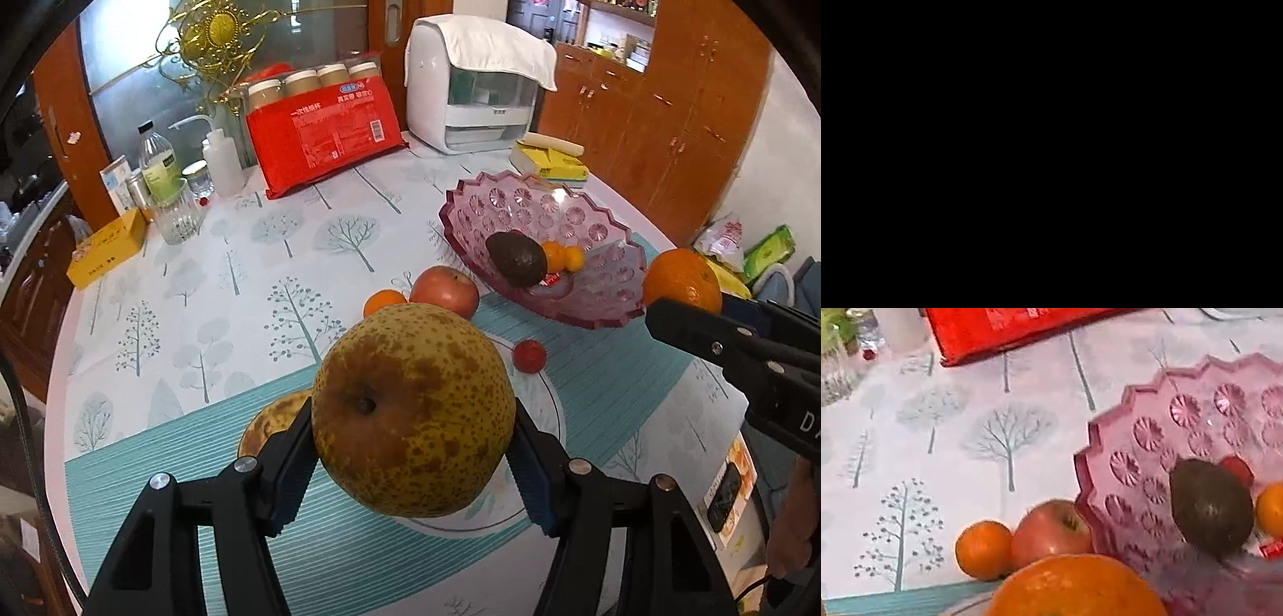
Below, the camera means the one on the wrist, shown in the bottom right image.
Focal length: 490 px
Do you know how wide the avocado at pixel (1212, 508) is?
2.2 inches

